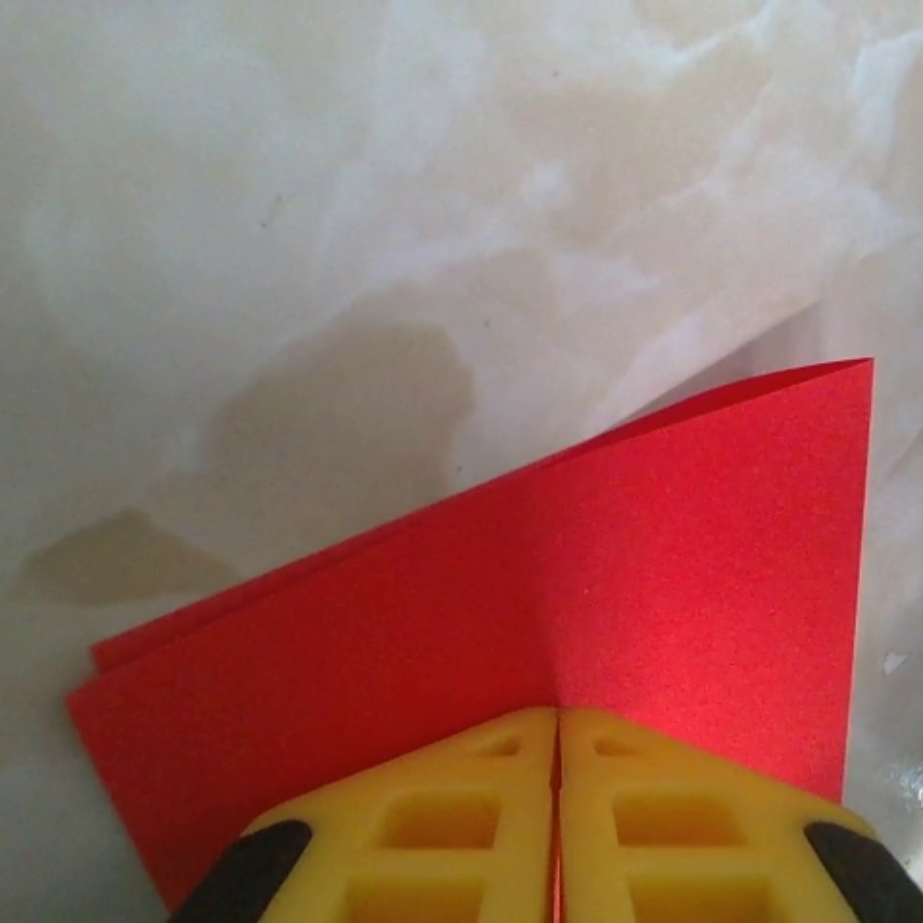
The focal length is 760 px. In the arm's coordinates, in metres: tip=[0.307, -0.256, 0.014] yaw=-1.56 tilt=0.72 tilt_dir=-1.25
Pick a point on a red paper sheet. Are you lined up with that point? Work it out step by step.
Red paper sheet: at (658, 575)
Going straight down, the gripper lands at: (552, 741)
Offset right in the picture ≈ 0.015 m
Offset up in the picture ≈ 0.019 m
Picture right, in the arm's axes = (cos(yaw), sin(yaw)) = (cos(-1.56), sin(-1.56)) = (0.011, -1.000)
Picture up, in the arm's axes = (-sin(yaw), cos(yaw)) = (1.000, 0.011)
Move = offset right × picture right + offset up × picture up = 0.015 × (0.011, -1.000) + 0.019 × (1.000, 0.011) = (0.019, -0.015) m
Target = tip + move = (0.307, -0.256) + (0.019, -0.015) = (0.326, -0.271) m
Length of the move = √(0.019² + (-0.015)²) = 0.024 m
Lined up (within 0.02 m)? 0.024 ≥ 0.02, so no
